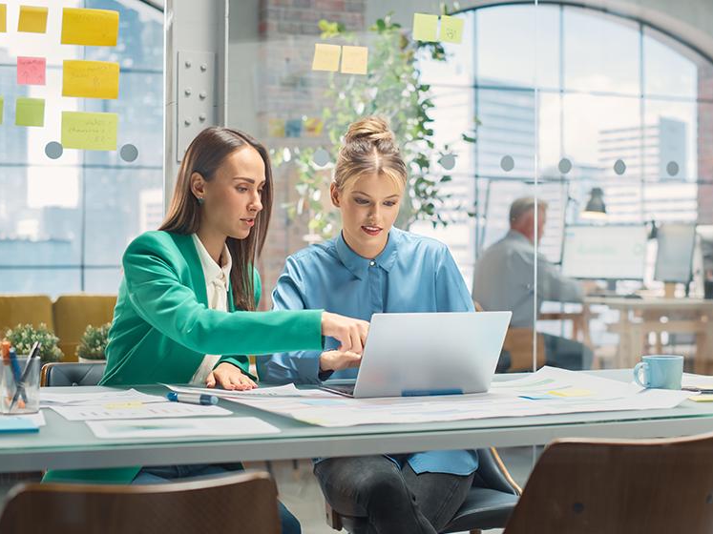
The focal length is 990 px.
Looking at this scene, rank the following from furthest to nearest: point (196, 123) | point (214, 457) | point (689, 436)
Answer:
1. point (196, 123)
2. point (689, 436)
3. point (214, 457)

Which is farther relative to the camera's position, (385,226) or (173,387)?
(385,226)

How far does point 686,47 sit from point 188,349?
12.2ft

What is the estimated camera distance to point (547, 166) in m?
4.61

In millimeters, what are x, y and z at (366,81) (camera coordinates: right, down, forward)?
(46, -810, 4316)

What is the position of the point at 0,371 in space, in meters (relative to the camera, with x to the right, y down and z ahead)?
(-0.59, 0.17, 1.65)

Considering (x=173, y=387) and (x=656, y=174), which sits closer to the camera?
(x=173, y=387)

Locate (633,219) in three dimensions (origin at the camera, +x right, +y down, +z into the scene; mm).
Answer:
(1338, -228, 4761)

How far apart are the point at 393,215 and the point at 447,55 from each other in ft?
7.26

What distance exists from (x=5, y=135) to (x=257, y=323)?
2318mm

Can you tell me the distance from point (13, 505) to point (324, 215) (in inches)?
127

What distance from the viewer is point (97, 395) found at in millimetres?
1881

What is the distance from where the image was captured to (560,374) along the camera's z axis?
7.16ft

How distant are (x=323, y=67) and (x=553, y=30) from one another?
117 centimetres

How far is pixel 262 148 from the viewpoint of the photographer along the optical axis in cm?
231

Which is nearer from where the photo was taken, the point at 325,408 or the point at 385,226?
the point at 325,408

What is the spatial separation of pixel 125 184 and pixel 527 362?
197 centimetres

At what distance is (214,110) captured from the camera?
399 cm

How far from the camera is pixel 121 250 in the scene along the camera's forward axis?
4396 millimetres

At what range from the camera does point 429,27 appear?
441 cm

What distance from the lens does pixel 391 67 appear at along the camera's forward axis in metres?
4.36

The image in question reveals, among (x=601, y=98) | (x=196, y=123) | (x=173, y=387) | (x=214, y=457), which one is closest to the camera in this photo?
(x=214, y=457)

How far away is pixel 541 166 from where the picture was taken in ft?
15.1
